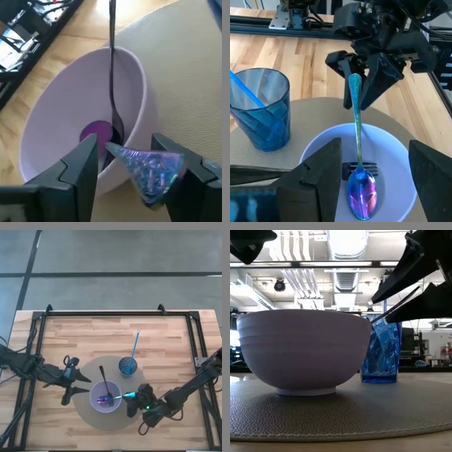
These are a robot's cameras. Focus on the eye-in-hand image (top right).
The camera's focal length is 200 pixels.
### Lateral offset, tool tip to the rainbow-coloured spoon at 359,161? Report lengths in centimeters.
Left by 1.1 cm.

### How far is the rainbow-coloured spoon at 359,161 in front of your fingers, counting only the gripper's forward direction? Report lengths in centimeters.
Approx. 15.5 cm.

